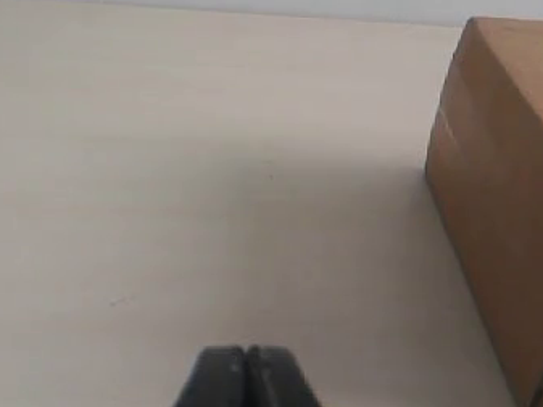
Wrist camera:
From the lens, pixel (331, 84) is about 57.1 centimeters away.
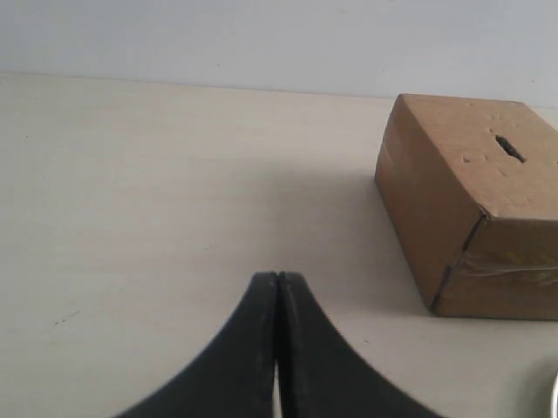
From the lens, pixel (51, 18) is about 57.0 centimeters away.
